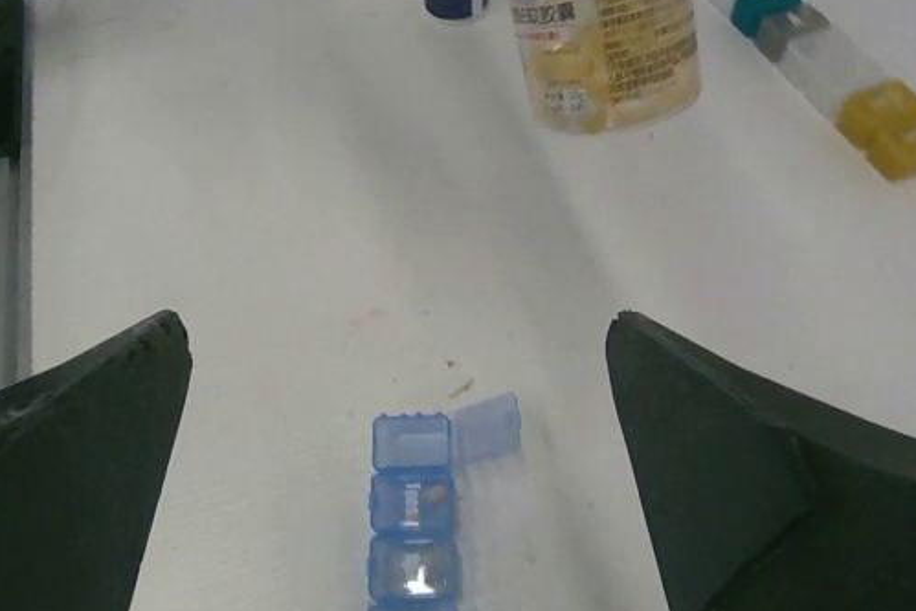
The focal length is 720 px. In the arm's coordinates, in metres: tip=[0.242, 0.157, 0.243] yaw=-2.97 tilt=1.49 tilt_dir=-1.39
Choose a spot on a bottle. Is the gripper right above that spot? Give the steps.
Bottle: pixel (601, 4)
Spot straight below the gripper: (447, 545)
Offset right in the picture ≈ 0.053 m
Offset up in the picture ≈ 0.089 m
Picture right, in the arm's axes = (cos(yaw), sin(yaw)) = (cos(-2.97), sin(-2.97)) = (-0.985, -0.171)
Picture up, in the arm's axes = (-sin(yaw), cos(yaw)) = (0.171, -0.985)
Move = offset right × picture right + offset up × picture up = 0.053 × (-0.985, -0.171) + 0.089 × (0.171, -0.985) = (-0.037, -0.097) m
Goal = tip + move = (0.242, 0.157) + (-0.037, -0.097) = (0.205, 0.060) m
Length of the move = √((-0.037)² + (-0.097)²) = 0.104 m
Lined up (within 0.02 m)? 0.104 ≥ 0.02, so no
